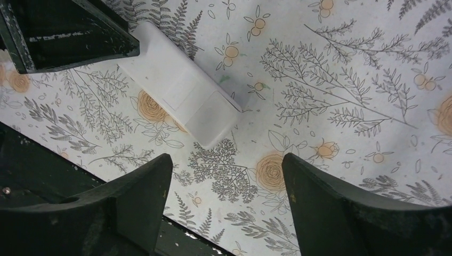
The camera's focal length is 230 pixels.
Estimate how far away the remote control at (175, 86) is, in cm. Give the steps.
Actual span ≈ 5.3 cm
Edges: (159, 104), (196, 64)
Apparent span = √((196 - 159)² + (104 - 64)²) = 54 px
Distance from the camera = focal length × actual span / apparent span = 230 × 5.3 / 54 = 22.6 cm
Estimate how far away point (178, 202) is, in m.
0.261
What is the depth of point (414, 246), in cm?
4.8
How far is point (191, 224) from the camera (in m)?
0.263
